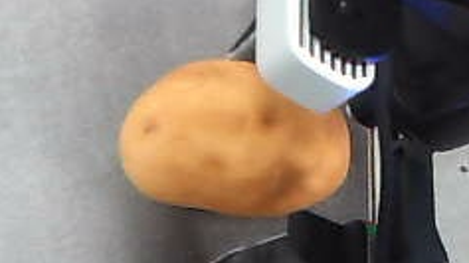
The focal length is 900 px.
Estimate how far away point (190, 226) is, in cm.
38.1
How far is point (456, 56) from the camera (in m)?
0.25
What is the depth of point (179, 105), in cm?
30.6
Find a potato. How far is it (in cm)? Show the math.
Location: (214, 141)
Edge pixels: (124, 119), (349, 157)
Span in pixels = sqrt((349 - 124)^2 + (157 - 119)^2) = 228 px
Physical span: about 8.2 cm
Depth = focal length * physical span / span in pixels = 900 * 8.2 / 228 = 32.4 cm
